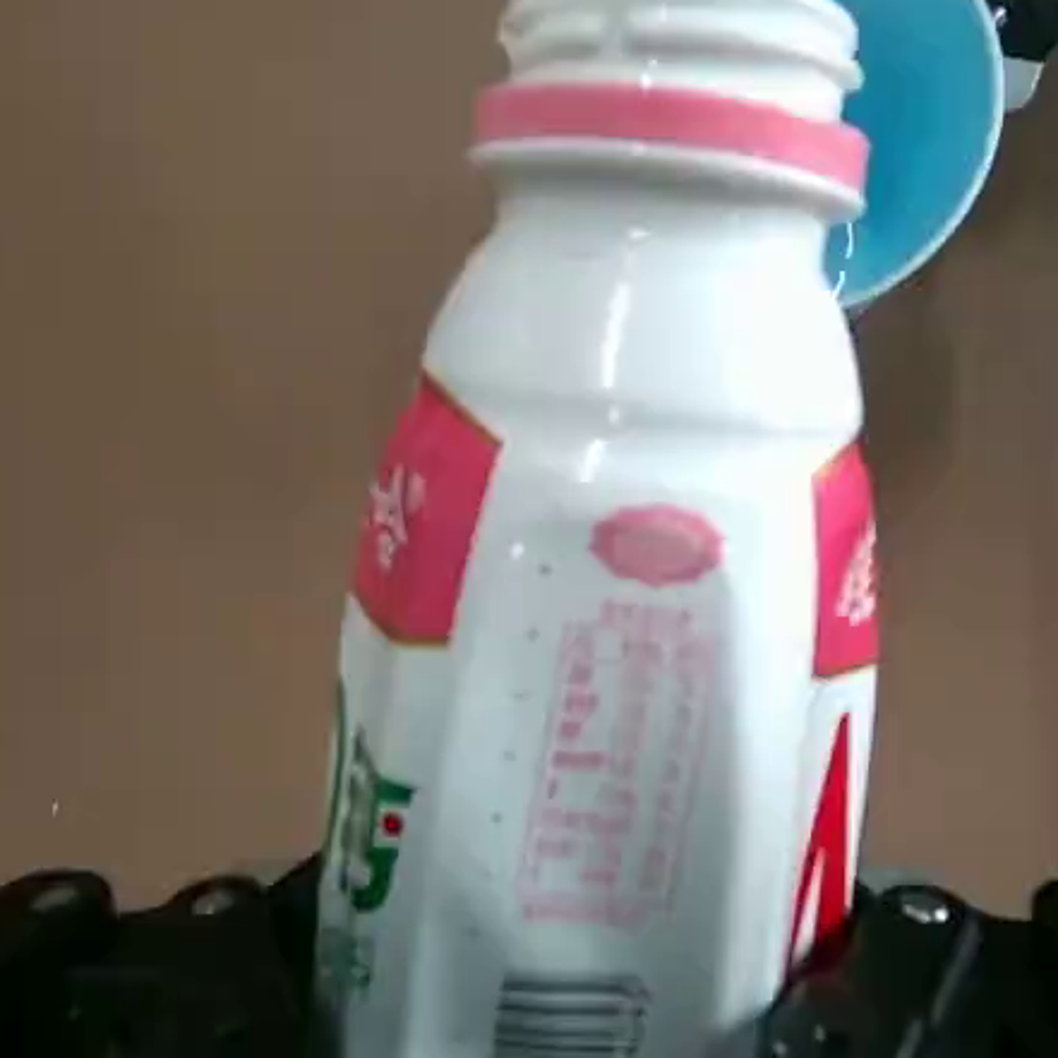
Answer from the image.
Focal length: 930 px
Taking min over x of the image's centre point and the blue ceramic cup, which would be picked, the centre or the object?
(1) the centre
(2) the object
1
Turn the picture a full 360 degrees. Is the white bottle at column 603, row 732 now to the right or left of the blue ceramic cup?
(1) left
(2) right
1
A shout from the camera bounces off each object. Which of the white bottle at column 603, row 732 or the blue ceramic cup sends its echo back slower?
(1) the white bottle
(2) the blue ceramic cup
2
If the camera's view of one object were obstructed by the other after lining them up, which would be getting obstructed, the blue ceramic cup or the white bottle at column 603, row 732?
(1) the blue ceramic cup
(2) the white bottle
1
